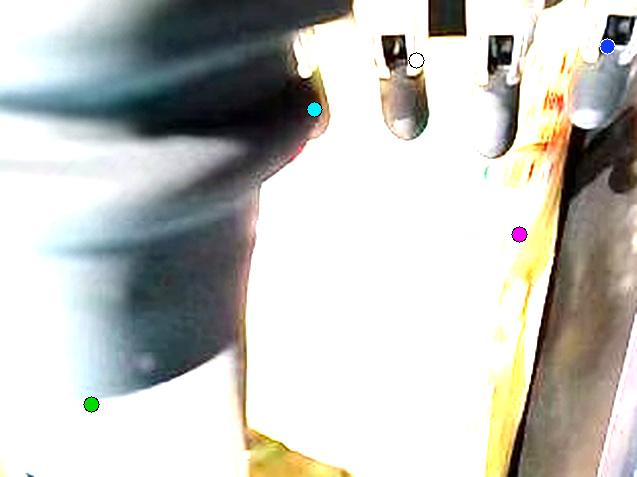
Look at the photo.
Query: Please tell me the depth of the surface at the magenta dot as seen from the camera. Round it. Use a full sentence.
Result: The estimated depth of the surface at the magenta dot from the camera is 9 inches.
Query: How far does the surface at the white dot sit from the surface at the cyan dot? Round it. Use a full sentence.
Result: The distance from the surface at the cyan dot to the surface at the white dot is 4 inches.
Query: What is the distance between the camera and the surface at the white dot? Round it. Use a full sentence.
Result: In this image, the depth of the surface at the white dot is roughly 7 inches.
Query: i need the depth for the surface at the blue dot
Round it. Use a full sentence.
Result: From the lens, the surface at the blue dot is about 5 inches away.
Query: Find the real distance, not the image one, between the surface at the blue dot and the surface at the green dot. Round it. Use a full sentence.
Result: The real-world distance between the surface at the blue dot and the surface at the green dot is approximately 5 inches.
